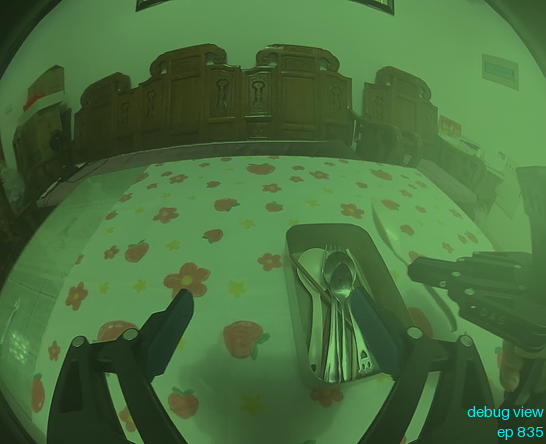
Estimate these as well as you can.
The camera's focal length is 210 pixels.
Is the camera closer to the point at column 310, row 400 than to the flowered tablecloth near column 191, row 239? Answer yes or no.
yes
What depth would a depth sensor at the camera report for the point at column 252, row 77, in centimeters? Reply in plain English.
I'd estimate 101.5 cm.
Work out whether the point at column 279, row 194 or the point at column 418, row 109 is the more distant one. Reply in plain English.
The point at column 418, row 109, by depth.
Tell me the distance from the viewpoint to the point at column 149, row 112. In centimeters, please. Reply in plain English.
Estimated at 103.5 cm.
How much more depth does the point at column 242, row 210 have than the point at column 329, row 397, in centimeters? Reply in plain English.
About 24.5 cm.
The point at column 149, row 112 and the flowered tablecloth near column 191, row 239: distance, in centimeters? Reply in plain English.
Just about 125.1 cm.
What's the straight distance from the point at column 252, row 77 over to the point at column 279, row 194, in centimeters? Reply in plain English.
102.5 cm
